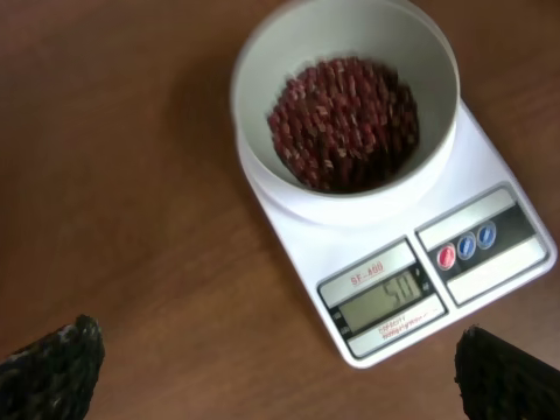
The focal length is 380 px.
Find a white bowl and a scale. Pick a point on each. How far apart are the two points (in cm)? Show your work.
White bowl: pixel (313, 30), depth ~ 22.9 cm
Scale: pixel (400, 273), depth ~ 24.4 cm
Offset in the image plane ~ 16.0 cm
Depth offset = 24.4 - 22.9 = 1.5 cm
Distance = sqrt(offset in the image plane**2 + depth offset**2) = sqrt(16.0**2 + 1.5**2) = 16.1 cm
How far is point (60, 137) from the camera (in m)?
0.32
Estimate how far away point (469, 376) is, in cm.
9.0
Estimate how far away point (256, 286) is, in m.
0.28
